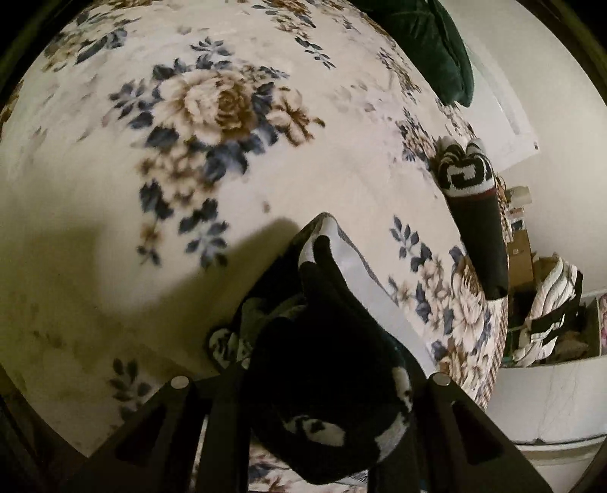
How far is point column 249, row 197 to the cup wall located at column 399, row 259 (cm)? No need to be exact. No cup wall in this image.
